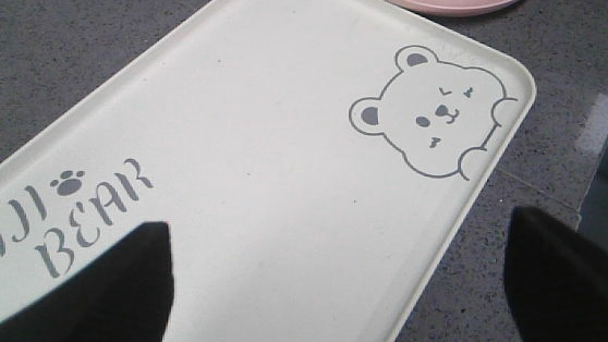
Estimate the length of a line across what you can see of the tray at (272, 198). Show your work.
Actual span ≈ 26.5 cm
Edges: (92, 94), (423, 286)
Span in pixels = √((423 − 92)² + (286 − 94)²) = 383 px
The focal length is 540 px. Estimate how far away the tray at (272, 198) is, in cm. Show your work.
Depth = focal length × actual span / span in pixels = 540 × 26.5 / 383 = 37.4 cm
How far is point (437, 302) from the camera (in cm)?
32.0
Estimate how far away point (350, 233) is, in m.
0.341
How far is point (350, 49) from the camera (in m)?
0.442
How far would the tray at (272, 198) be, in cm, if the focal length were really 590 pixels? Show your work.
Depth = focal length × actual span / span in pixels = 590 × 26.5 / 383 = 40.8 cm
